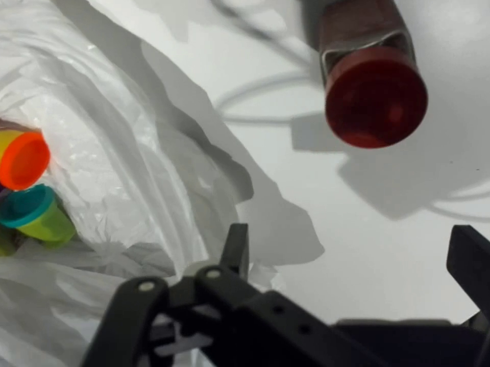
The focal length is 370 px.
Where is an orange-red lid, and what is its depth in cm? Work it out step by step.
Pixel: (22, 160)
Opposite edges: (2, 184), (44, 141)
Size in pixels = √((44 − 2)² + (184 − 141)²) = 60 px
Actual size ≈ 4.7 cm
Distance from the camera = focal length × actual size ÷ size in pixels = 370 × 4.7 ÷ 60 = 29.0 cm
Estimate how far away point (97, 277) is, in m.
0.365
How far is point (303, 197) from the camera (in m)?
0.351
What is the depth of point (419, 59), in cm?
25.4
